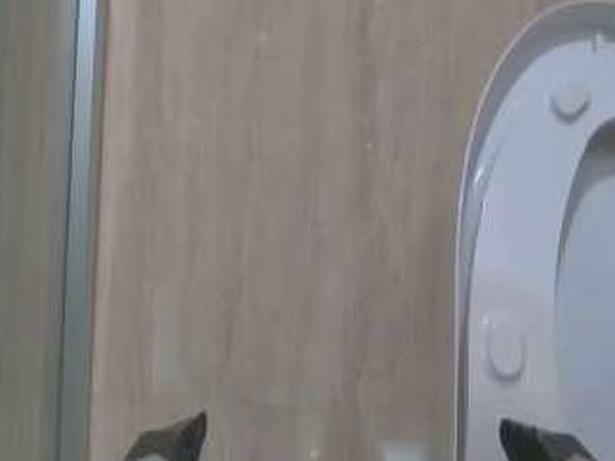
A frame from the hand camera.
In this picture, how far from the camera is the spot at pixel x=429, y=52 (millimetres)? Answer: Roughly 860 mm.
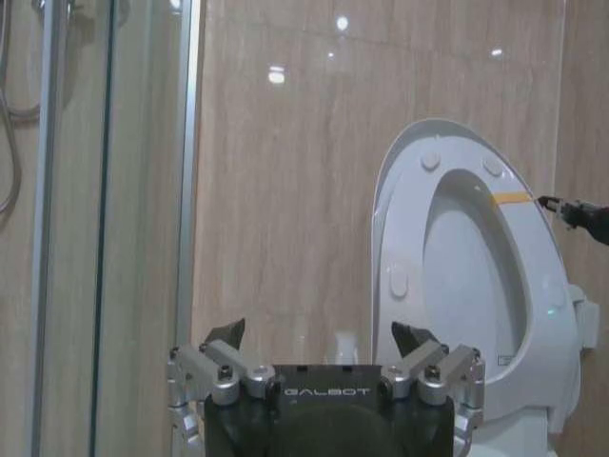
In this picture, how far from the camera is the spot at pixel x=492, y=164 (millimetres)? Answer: Roughly 618 mm.
